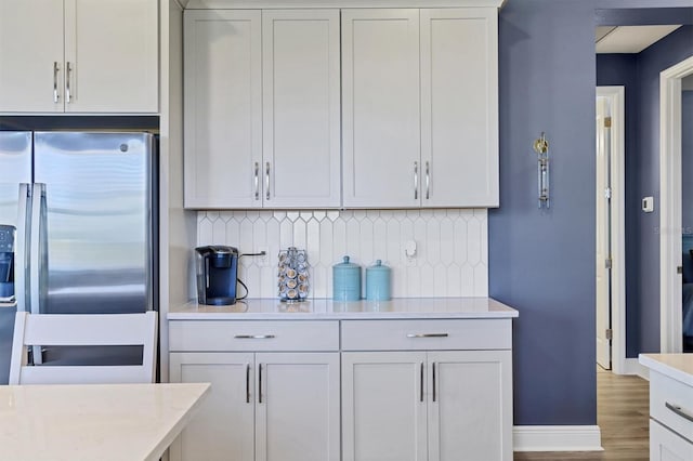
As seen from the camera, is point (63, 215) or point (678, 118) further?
point (678, 118)

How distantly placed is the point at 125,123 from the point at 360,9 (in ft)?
4.37

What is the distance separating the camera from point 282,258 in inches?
103

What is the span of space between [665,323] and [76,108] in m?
4.11

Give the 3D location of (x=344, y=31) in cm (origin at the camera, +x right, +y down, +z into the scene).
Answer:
(-1, -102, 240)

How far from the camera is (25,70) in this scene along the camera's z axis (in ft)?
7.10

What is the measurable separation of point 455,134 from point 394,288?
0.91 meters

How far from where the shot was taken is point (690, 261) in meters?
3.47

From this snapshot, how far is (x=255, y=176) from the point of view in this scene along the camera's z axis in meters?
2.41

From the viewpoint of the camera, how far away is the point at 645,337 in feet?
12.6

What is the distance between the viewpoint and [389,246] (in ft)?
8.80

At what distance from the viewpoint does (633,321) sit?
3957 mm

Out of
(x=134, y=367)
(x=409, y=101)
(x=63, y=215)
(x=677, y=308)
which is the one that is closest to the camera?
(x=134, y=367)

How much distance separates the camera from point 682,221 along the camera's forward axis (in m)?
3.48

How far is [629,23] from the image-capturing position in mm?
2740

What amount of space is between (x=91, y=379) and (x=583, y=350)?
2.42 meters

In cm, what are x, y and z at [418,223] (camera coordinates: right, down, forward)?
(41, -4, 269)

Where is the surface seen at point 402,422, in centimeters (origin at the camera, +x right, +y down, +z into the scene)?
(25, 88, 213)

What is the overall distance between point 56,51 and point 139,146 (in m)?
0.64

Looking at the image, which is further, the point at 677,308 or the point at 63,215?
the point at 677,308

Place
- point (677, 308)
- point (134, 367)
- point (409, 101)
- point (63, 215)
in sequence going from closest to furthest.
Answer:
point (134, 367), point (63, 215), point (409, 101), point (677, 308)

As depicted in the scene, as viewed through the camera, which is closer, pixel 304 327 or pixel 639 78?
pixel 304 327

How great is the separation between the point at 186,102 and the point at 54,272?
1.02m
